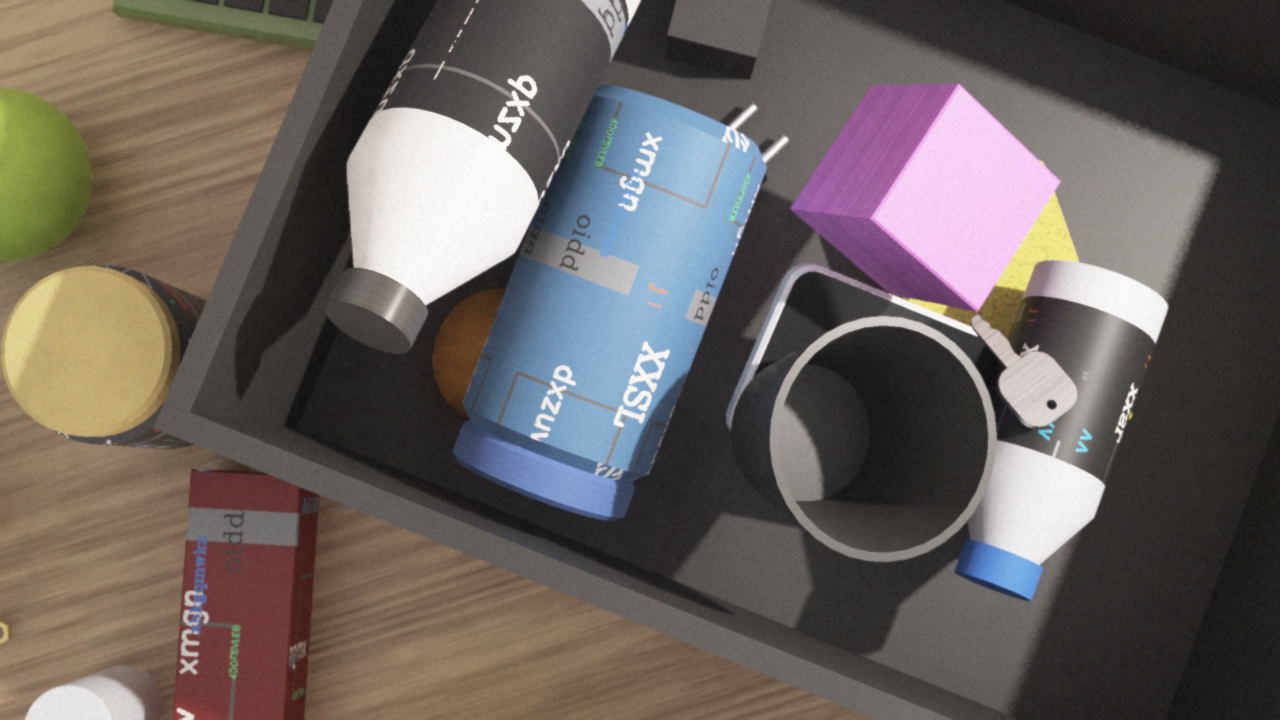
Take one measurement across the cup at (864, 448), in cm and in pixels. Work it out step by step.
Actual size ≈ 8.2 cm
Endpoints: (771, 502), (982, 382)
Size in pixels = sqrt((982 - 771)^2 + (502 - 382)^2) = 243 px
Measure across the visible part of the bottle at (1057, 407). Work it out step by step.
Actual size ≈ 12.5 cm
Endpoints: (993, 589), (1106, 270)
Size in pixels = sqrt((1106 - 993)^2 + (589 - 270)^2) = 338 px
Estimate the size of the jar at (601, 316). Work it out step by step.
Actual size ≈ 14.5 cm
Endpoints: (532, 497), (683, 107)
Size in pixels = sqrt((683 - 532)^2 + (497 - 107)^2) = 418 px
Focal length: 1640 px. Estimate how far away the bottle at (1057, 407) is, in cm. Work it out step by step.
Distance = focal length * actual size / size in pixels = 1640 * 12.5 / 338 = 60.7 cm
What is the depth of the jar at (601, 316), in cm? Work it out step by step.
Distance = focal length * actual size / size in pixels = 1640 * 14.5 / 418 = 56.9 cm
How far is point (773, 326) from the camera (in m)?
0.610
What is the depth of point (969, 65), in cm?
70.1
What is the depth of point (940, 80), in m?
0.701
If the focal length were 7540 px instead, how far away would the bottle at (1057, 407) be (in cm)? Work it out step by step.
Distance = focal length * actual size / size in pixels = 7540 * 12.5 / 338 = 278.8 cm
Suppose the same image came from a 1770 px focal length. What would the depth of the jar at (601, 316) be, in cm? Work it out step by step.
Distance = focal length * actual size / size in pixels = 1770 * 14.5 / 418 = 61.4 cm
